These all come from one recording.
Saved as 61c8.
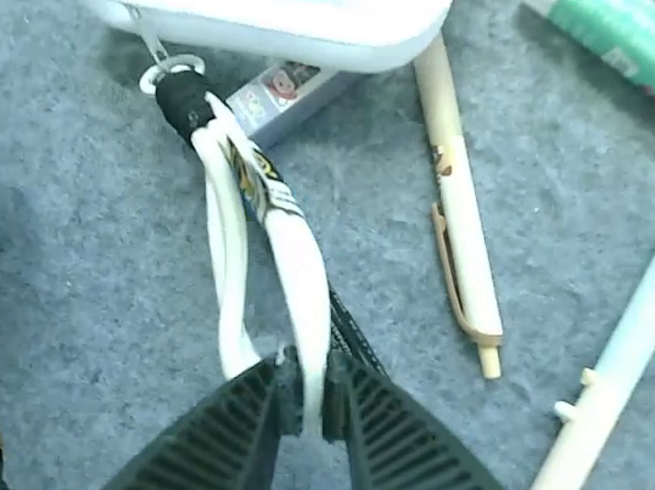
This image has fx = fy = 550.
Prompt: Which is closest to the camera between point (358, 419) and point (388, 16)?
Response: Point (358, 419) is nearer the lens.

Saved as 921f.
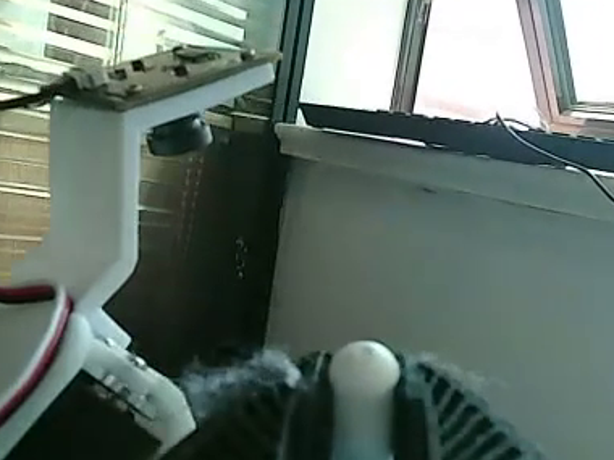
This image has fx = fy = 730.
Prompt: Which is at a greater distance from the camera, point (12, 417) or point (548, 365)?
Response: My answer is point (548, 365).

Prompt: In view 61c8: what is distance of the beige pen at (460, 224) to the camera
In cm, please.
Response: That's 17.0 cm.

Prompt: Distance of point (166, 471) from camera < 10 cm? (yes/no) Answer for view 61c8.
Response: Yes

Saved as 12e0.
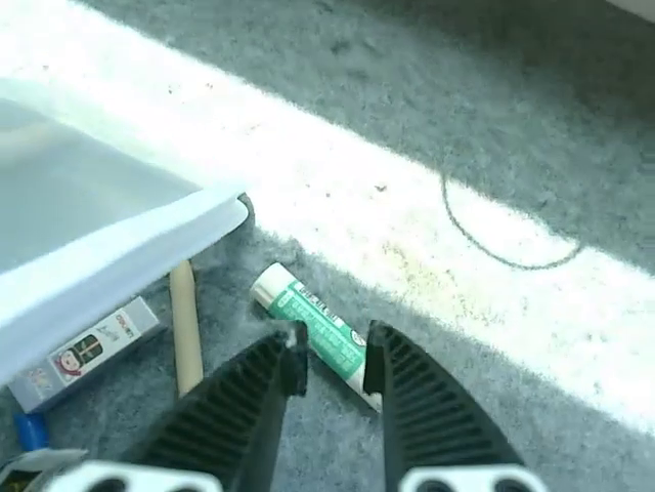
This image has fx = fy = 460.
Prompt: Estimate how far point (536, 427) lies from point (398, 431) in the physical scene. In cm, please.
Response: I'd say 15.9 cm.

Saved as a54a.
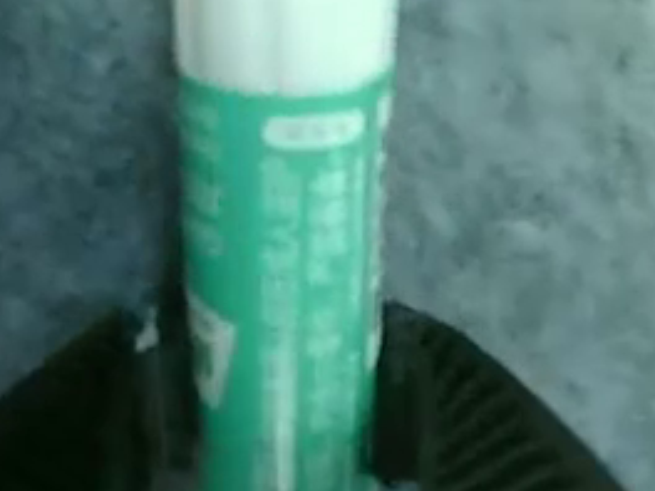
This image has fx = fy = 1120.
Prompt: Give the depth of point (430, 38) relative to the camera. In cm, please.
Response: The depth is 10.8 cm.

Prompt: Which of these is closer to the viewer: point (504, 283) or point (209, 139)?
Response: It looks like point (209, 139) is nearer.

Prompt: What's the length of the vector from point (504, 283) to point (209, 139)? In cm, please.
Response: Around 4.1 cm.

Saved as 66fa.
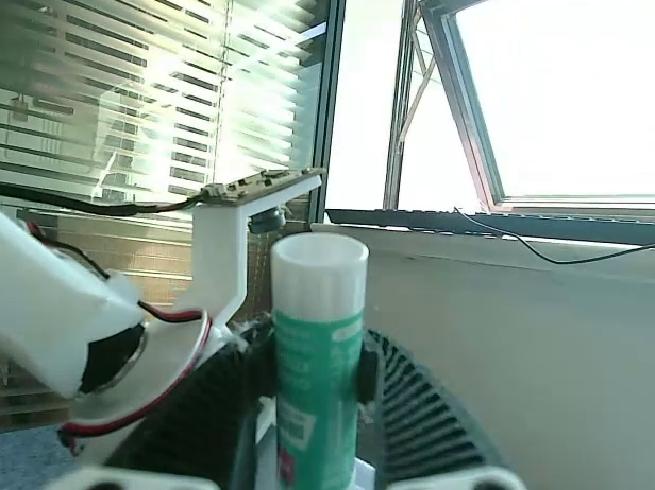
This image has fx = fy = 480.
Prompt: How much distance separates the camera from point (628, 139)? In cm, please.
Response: Maybe 78.1 cm.

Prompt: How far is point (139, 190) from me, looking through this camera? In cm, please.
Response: Roughly 68.0 cm.

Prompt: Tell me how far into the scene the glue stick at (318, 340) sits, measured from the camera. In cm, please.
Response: It's roughly 10.6 cm from the lens.

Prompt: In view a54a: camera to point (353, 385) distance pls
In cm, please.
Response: Point (353, 385) sits about 10.7 cm away.

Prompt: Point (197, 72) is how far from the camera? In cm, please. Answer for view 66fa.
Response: That's 71.4 cm.

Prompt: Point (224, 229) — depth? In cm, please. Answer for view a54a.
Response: About 9.7 cm from the camera.

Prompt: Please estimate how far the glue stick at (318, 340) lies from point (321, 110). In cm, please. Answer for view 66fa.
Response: I get 75.1 cm.

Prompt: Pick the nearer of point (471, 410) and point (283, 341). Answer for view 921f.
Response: It looks like point (471, 410) is nearer.

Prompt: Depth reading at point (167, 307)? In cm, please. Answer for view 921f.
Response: Estimated at 78.7 cm.

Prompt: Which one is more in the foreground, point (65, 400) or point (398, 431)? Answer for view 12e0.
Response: Point (398, 431), by the look of it.

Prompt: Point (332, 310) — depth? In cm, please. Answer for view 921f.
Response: Depth: 74.2 cm.

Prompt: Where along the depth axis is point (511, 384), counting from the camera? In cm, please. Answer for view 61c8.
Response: Maybe 17.1 cm.

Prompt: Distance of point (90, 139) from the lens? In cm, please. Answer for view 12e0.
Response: Depth: 23.5 cm.

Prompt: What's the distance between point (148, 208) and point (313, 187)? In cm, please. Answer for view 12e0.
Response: It's about 8.2 cm.

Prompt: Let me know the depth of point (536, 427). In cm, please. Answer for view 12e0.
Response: It's 21.7 cm away.

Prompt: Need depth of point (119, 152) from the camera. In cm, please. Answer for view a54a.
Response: Depth: 11.3 cm.

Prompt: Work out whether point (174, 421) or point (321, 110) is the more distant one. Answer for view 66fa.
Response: Point (321, 110), by depth.

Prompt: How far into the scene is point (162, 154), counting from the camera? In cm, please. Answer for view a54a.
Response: Looks like 11.3 cm.

